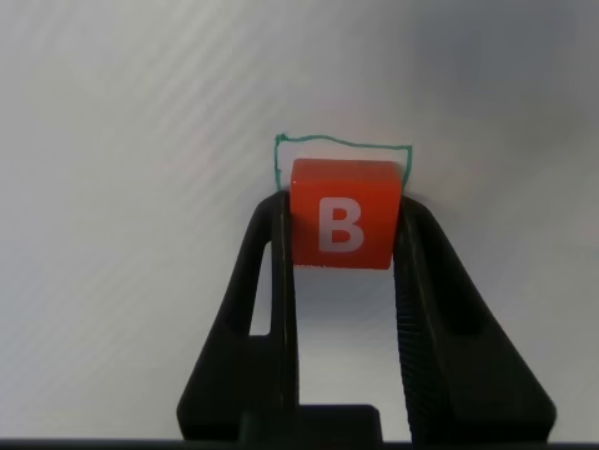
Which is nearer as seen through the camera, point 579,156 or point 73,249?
point 579,156

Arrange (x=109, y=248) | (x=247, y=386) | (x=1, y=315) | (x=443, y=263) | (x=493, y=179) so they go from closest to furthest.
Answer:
(x=247, y=386)
(x=443, y=263)
(x=493, y=179)
(x=109, y=248)
(x=1, y=315)

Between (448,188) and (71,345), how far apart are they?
160 mm

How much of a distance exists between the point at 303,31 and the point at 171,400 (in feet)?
0.54

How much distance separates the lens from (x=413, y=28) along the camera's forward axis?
0.333 ft

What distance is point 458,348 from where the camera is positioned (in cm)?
7.5

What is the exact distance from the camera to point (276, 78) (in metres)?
0.11

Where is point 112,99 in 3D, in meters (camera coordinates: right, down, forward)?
(-0.053, -0.036, 0.115)

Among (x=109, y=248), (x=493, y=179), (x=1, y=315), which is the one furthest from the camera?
(x=1, y=315)

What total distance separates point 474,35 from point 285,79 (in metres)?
0.05

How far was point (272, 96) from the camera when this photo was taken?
11.2 cm

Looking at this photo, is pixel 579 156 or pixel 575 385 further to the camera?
pixel 575 385

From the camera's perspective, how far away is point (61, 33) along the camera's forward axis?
4.21 inches

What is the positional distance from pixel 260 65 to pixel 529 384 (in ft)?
0.31

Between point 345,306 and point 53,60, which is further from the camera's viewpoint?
point 345,306

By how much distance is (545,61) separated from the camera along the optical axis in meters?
0.10

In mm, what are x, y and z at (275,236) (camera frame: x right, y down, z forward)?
(-6, 3, 107)

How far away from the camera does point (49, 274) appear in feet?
0.49

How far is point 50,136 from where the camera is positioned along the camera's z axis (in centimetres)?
12.2

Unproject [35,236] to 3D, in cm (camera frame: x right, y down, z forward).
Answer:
(-9.2, 0.4, 14.1)

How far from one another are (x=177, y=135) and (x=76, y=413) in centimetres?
15.4

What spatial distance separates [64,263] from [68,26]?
8.1 centimetres

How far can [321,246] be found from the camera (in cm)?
11.8
